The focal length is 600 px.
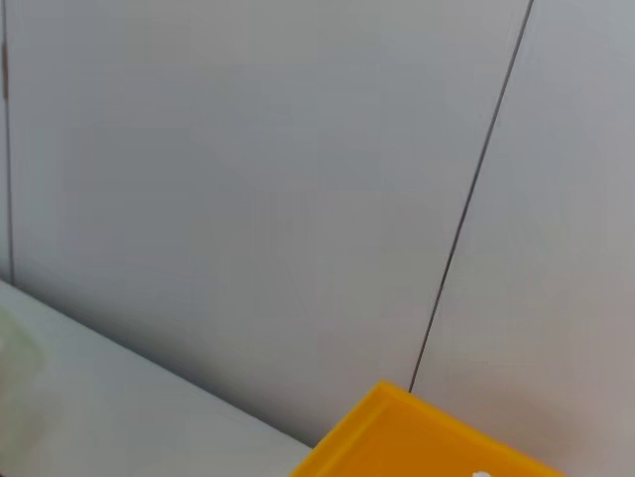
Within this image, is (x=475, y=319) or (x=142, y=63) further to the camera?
(x=142, y=63)

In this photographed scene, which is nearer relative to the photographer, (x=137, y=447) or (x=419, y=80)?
(x=419, y=80)

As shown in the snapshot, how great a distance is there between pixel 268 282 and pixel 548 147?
217 millimetres

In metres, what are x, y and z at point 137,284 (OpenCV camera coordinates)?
(-0.157, 0.037, 0.506)

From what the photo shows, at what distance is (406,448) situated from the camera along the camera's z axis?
32.3 cm

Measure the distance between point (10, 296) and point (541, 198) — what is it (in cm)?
47.0

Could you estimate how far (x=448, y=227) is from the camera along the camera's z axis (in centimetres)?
37.0

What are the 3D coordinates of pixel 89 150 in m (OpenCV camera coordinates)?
(-0.187, -0.071, 0.483)

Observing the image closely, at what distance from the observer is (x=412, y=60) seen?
349mm

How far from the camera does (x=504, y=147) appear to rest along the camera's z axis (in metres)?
0.339

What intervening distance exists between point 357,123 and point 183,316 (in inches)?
8.91

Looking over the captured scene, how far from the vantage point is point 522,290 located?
0.359m

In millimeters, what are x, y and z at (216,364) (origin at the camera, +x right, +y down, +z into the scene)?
(-88, 102, 494)

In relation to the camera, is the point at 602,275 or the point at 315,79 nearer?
the point at 602,275

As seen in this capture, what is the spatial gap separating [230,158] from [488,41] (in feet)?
0.624

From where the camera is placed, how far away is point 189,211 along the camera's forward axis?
45.7 centimetres

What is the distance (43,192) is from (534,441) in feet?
1.426

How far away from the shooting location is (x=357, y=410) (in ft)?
1.015

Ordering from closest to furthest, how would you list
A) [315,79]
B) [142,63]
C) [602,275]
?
[602,275] → [315,79] → [142,63]

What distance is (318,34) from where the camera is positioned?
369mm

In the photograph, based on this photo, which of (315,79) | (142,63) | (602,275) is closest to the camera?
(602,275)

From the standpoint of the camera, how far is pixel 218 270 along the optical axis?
46.3 centimetres
